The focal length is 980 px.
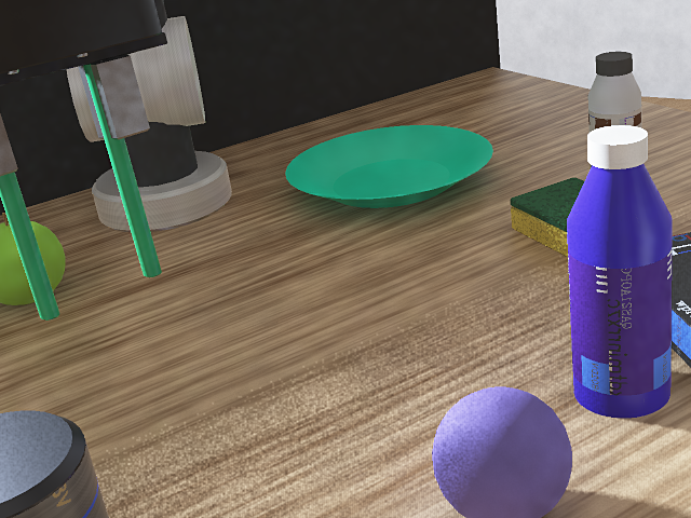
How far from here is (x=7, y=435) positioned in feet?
1.320

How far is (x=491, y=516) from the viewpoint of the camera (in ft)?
1.455

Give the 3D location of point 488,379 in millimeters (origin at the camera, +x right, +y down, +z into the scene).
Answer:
(87, 73, 590)

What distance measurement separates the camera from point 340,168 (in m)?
0.945

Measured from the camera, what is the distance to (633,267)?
1.626 feet

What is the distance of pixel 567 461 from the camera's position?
44.8cm

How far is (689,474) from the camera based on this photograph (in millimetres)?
486

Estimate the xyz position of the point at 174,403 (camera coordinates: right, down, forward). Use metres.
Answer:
(-0.107, 0.090, 0.615)

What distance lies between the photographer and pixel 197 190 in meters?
0.876

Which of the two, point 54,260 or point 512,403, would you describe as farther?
point 54,260

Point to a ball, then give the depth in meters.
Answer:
(502, 455), 0.434 meters

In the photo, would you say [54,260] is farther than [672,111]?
No

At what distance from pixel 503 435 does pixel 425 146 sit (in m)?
0.554

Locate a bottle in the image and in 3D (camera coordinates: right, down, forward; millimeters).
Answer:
[620,280], at (142, 11, 499)

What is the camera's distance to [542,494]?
0.439m

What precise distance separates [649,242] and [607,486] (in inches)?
4.92

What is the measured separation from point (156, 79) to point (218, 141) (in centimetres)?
23.5

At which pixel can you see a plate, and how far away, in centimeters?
(389, 165), 94.3 centimeters

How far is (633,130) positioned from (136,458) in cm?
33.1

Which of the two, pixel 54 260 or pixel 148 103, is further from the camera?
pixel 148 103
